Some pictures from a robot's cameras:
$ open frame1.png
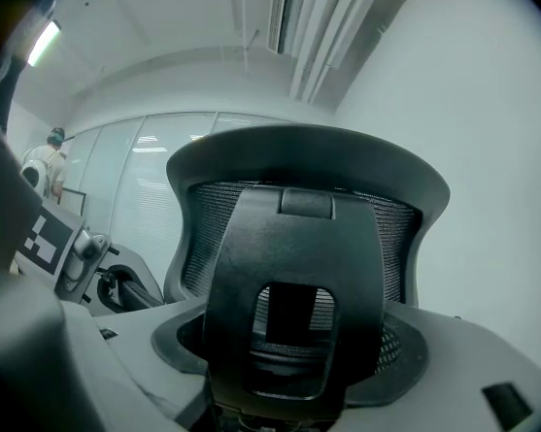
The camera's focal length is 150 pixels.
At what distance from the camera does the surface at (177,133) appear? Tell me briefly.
It's roughly 1.47m from the lens.
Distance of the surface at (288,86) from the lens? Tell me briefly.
1.58m.
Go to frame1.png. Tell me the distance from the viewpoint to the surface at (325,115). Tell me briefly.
Approximately 1.56m.
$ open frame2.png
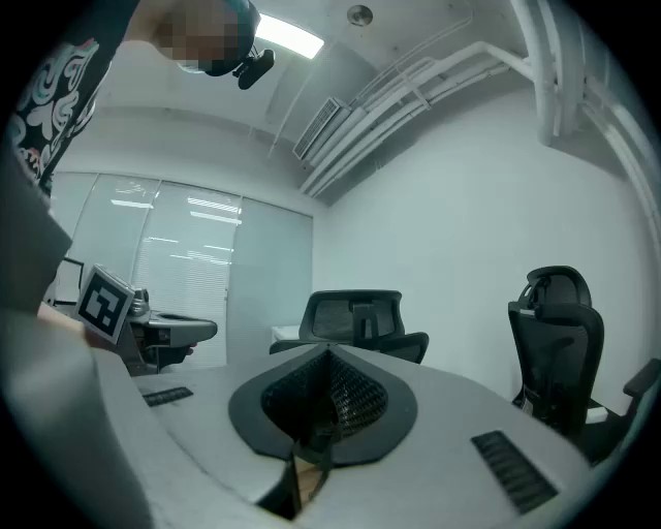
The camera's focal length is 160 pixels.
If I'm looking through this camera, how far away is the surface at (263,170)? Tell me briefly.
2.02m.
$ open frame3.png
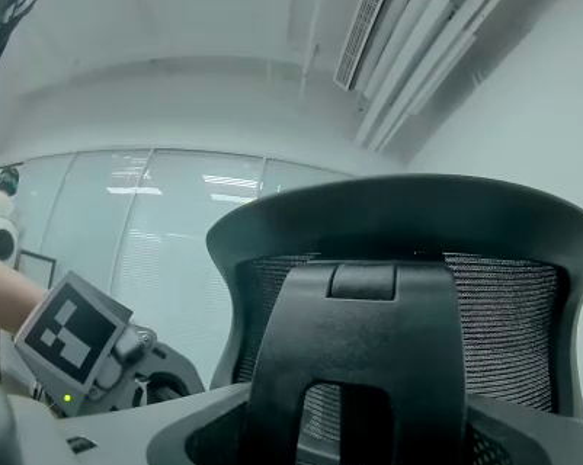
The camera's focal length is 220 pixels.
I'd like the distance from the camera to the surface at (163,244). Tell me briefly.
About 1.77m from the camera.
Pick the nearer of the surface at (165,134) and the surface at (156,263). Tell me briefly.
Should be the surface at (156,263).
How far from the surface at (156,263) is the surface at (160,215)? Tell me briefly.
Estimated: 0.41m.
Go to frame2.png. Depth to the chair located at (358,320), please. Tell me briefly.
0.37m.
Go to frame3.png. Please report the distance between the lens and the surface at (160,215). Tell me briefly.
It's 1.85m away.
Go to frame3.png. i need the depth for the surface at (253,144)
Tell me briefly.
The camera is 2.08m from the surface at (253,144).
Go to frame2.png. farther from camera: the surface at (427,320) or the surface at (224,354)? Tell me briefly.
The surface at (224,354) is further.
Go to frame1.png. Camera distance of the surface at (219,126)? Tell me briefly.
It's roughly 1.49m from the lens.
